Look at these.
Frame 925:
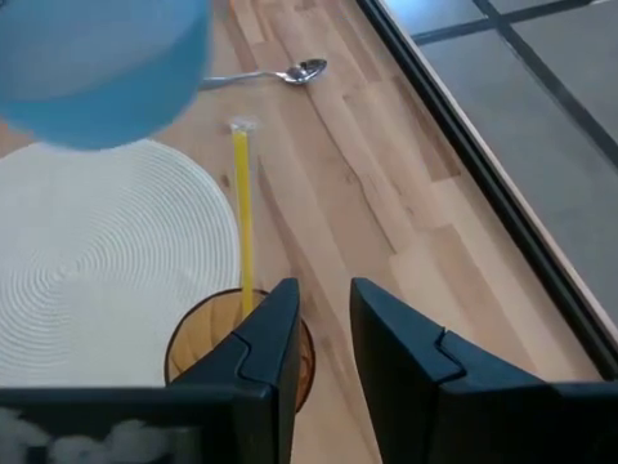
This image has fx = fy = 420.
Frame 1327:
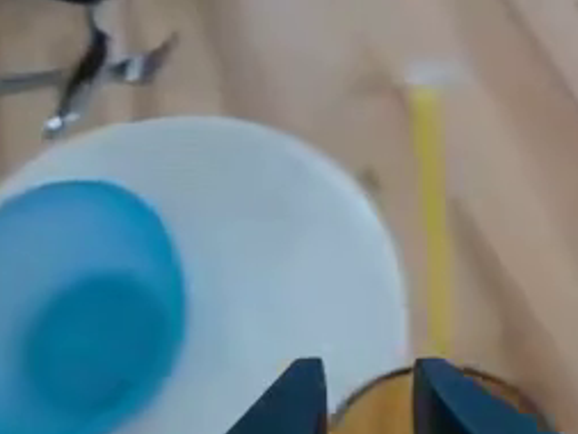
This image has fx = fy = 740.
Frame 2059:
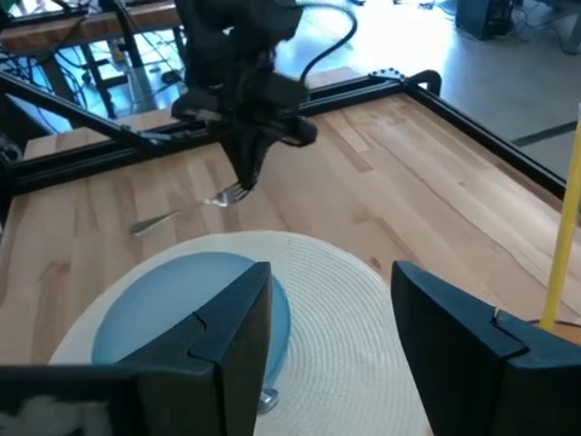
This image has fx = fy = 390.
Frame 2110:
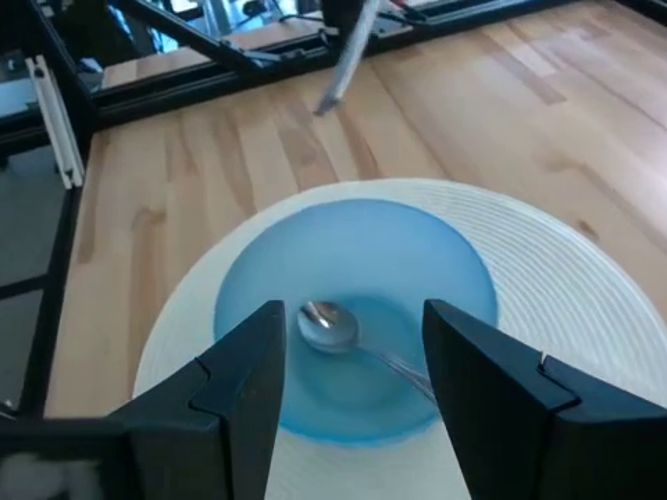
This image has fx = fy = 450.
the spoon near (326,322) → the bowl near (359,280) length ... 4.4 centimeters.
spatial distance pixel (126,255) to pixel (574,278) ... 37.9 centimeters.
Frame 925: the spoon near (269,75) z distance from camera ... 56.8 centimeters.
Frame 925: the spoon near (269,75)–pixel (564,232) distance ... 124.2 centimeters.
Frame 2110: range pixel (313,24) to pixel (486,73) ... 27.8 centimeters.
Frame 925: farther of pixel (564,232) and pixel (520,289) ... Pixel (564,232).
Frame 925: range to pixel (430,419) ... 6.4 centimeters.
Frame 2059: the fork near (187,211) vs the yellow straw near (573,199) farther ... The fork.
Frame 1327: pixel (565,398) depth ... 39.2 centimeters.
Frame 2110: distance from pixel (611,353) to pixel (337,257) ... 19.4 centimeters.
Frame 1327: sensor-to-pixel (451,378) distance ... 9.7 centimeters.
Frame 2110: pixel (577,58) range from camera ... 53.5 centimeters.
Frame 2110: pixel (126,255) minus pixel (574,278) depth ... 7.7 centimeters.
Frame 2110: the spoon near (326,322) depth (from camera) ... 32.7 centimeters.
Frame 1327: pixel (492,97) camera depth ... 50.9 centimeters.
